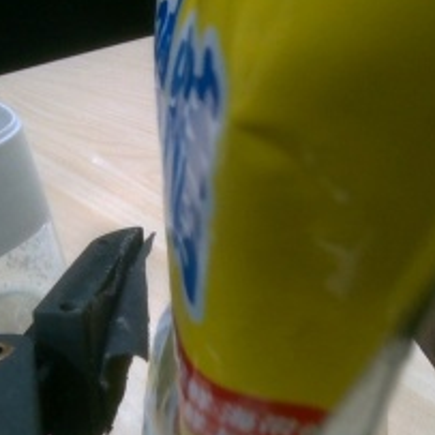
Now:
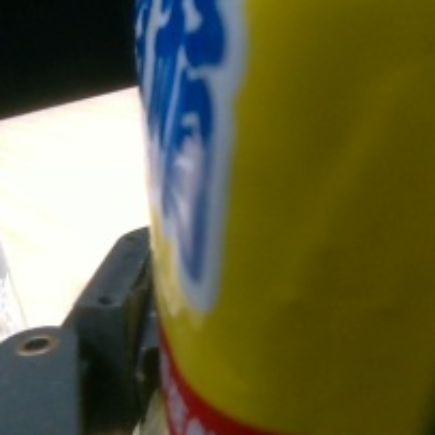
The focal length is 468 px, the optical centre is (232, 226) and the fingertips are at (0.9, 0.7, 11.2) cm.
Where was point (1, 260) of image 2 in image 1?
[45, 208]
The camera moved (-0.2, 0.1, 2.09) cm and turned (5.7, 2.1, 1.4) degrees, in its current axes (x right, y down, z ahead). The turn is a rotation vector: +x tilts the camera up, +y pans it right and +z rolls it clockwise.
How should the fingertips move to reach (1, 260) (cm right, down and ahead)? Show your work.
In image 1: (45, 208)
Lens distortion: small
Without the rotation = (45, 208) rotated by (-5.7, -2.1, -1.4) degrees = (25, 260)
Parallax in x = 25 - 1 = 24 px
Pixels from centre = 25 - 232 = -207 px
Depth = (focal length * move right - pixels from centre * move ahead) / parallax = (468 * (-0.2) - (-207) * 2.09) / 24 = (-93.6 - (-432.63)) / 24 = 339.03 / 24 = 14.1 cm
Right of the camera = (x - centre x) * depth / focal length = (1 - 232) * 14.1 / 468 = -7.0 cm
Down from the camera = (y - centre y) * depth / focal length = (260 - 226) * 14.1 / 468 = 1.0 cm
Offset = (right, down, depth) - fingertips = (-7.0, 1.0, 14.1) - (0.9, 0.7, 11.2) = (-7.9, 0.3, 2.9) cm
Between the fingers? no
